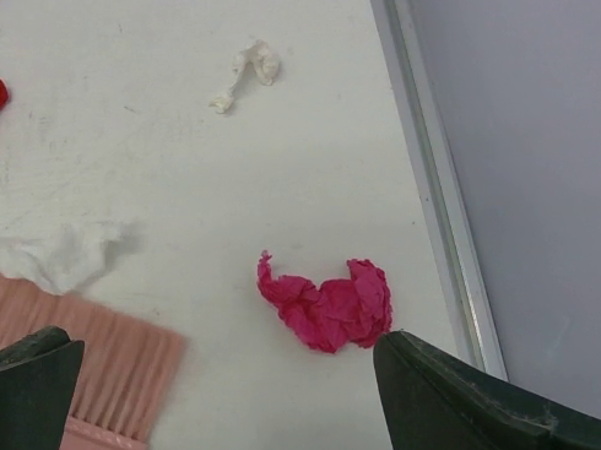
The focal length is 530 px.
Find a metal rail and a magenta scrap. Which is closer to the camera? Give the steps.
Metal rail: pixel (429, 177), depth ~ 36.2 cm
Magenta scrap: pixel (326, 305), depth ~ 30.6 cm
Depths: 30.6 < 36.2
Closer: magenta scrap
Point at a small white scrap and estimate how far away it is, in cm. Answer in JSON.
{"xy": [267, 66], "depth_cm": 34.8}
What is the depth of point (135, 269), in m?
0.315
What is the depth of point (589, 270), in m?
0.285
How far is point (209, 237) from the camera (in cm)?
32.5
